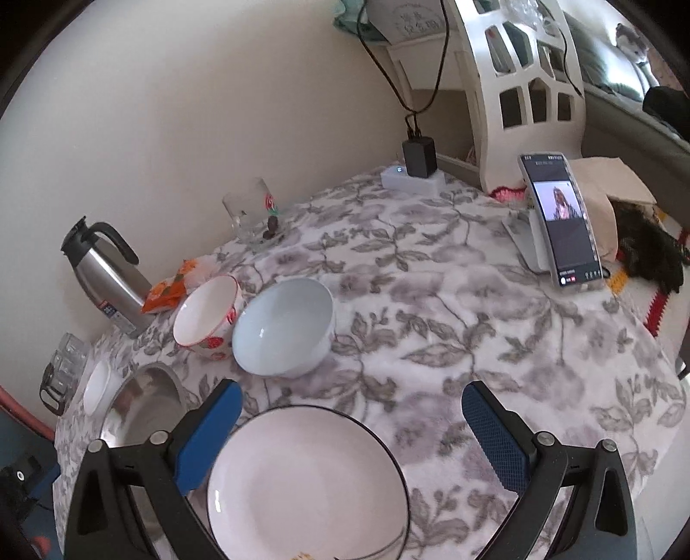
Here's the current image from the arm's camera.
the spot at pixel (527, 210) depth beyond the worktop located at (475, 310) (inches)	1.6
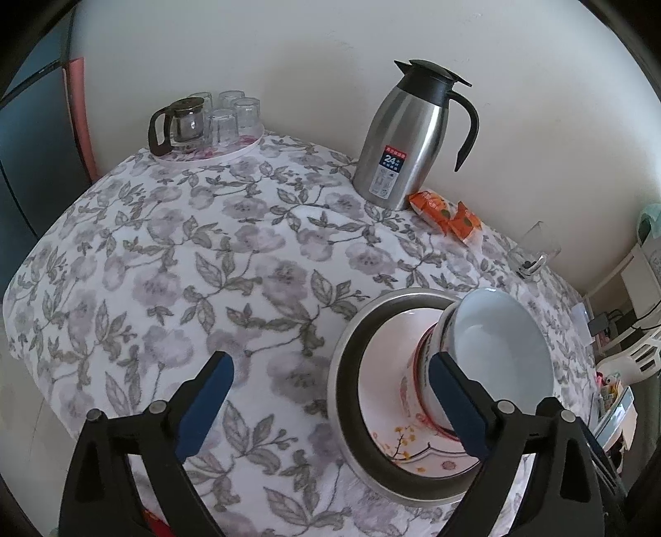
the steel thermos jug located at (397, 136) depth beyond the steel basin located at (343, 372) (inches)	5.0
